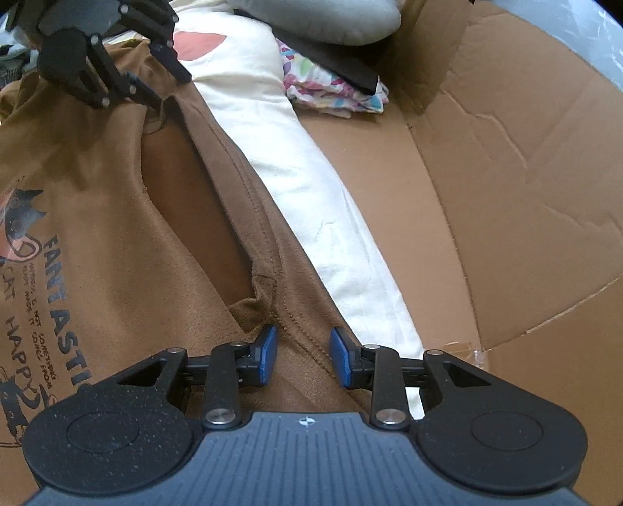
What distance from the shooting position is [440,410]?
2.20 inches

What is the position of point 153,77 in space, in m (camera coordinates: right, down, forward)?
(-0.142, -0.170, 0.195)

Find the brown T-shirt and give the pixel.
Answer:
(117, 187)

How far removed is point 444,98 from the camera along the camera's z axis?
0.247 metres

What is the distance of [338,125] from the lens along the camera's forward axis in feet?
0.981

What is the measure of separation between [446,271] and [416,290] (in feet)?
0.132

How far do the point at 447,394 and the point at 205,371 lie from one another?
6.8cm

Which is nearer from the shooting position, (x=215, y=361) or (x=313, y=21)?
(x=215, y=361)

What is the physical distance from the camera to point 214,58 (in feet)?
0.739

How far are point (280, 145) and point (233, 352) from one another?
180 millimetres

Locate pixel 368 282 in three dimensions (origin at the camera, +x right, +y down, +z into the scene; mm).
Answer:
(35, 10, 180)

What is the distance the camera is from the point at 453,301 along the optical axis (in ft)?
0.714

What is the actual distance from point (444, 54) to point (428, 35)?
4.5 cm

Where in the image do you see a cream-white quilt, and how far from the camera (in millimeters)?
(312, 187), 203 millimeters

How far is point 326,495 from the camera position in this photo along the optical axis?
3.8 cm

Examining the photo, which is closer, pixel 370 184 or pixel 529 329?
pixel 529 329

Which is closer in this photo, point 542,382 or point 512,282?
point 542,382

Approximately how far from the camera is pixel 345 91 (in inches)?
11.51

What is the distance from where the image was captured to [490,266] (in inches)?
7.91
